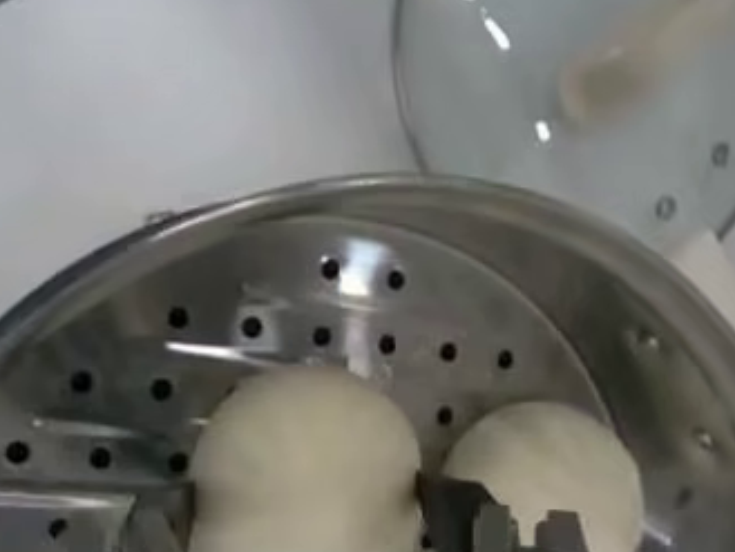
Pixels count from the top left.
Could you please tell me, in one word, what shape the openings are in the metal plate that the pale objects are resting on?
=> Round
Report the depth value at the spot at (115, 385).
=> From the lens, the spot at (115, 385) is about 0.218 metres away.
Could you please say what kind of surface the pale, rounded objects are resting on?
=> A perforated metal plate
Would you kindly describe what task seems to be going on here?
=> The gripper seems to be placing or picking up pale, bun-like items in a metal steamer.
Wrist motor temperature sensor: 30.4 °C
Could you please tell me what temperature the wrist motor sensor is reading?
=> 30.4 °C
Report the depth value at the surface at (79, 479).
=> Relative to the camera, the surface at (79, 479) sits at a depth of 0.214 metres.
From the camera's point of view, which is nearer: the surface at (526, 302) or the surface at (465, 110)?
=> Between the surface at (465, 110) and the surface at (526, 302), the nearer to the camera turns out to be the surface at (526, 302).
